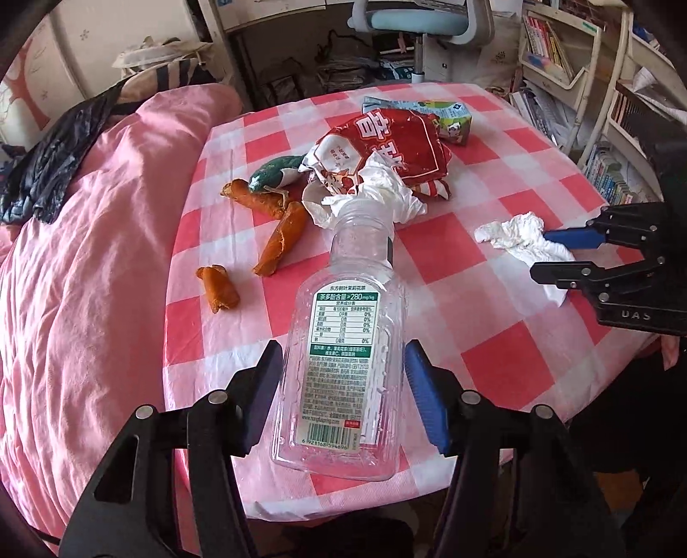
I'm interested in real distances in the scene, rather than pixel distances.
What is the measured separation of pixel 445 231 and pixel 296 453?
0.630ft

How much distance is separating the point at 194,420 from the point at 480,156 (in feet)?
1.094

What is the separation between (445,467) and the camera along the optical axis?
0.390ft

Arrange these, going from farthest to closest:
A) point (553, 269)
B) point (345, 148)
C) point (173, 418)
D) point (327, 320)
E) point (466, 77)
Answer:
1. point (466, 77)
2. point (345, 148)
3. point (553, 269)
4. point (327, 320)
5. point (173, 418)

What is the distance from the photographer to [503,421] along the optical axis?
63mm

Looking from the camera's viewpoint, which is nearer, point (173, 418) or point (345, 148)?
point (173, 418)

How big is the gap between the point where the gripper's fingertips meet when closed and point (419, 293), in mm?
79

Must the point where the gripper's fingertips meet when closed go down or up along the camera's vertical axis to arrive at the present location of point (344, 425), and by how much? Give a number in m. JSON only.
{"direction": "down", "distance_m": 0.023}

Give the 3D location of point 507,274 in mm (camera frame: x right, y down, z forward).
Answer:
(130, -3, 179)

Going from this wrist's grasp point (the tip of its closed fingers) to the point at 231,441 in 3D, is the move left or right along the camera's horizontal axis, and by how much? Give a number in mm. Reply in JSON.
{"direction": "left", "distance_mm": 31}

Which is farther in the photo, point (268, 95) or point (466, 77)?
point (268, 95)

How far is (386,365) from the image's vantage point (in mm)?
104

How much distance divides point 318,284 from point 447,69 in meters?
1.245

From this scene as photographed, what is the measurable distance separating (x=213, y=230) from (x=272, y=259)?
91 mm

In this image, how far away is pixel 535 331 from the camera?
6.02 inches

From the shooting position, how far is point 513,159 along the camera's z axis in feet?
0.809

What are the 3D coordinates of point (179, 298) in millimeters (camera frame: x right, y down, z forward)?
(-142, 17, 200)

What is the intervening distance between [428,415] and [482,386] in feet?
0.300

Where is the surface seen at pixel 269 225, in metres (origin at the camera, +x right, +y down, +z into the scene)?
(-0.065, -0.049, 0.232)

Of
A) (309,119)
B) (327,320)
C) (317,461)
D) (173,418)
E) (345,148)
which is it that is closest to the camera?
(173,418)

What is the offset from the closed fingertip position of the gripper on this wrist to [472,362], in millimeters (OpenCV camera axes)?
(85, 19, 22)

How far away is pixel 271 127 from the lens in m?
0.326

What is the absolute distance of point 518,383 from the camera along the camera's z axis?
0.138m

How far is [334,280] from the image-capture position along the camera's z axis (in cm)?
12.5

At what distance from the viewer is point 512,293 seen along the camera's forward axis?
0.171 m

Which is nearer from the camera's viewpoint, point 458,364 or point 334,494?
point 334,494

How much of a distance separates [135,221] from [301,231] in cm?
20.4
